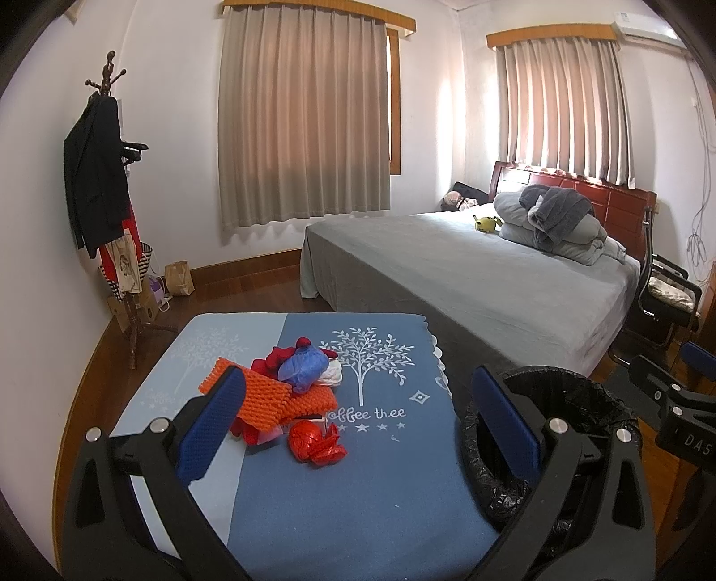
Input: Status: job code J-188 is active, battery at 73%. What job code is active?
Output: J-188
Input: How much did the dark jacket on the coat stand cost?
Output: I can't tell the jacket's price from the photo.
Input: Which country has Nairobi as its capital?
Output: Kenya
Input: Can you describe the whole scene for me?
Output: This is a bedroom with a large bed, two curtained windows and a coat stand holding clothes. In front is a table with a blue cloth and a small pile of colourful crumpled items, with a bin lined in black plastic next to it. Two dark gripper arms with blue pads reach in from the bottom of the view.
Input: How far does the red crumpled bag at (316,443) lie from the point of view of this shot?
Output: 0.31 metres.
Input: need distance the surface at (391,286) to the surface at (320,145)
Output: 1.59 metres.
Input: Calculate the distance from the red crumpled bag at (316,443) to the surface at (465,201).
Output: 2.91 metres.
Input: If I drew a straight line from the black-lined bin at (577,393) to the blue table cloth at (349,483), how long would it be?
Output: 0.44 metres.
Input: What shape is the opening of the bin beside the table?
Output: The bin's opening is round.
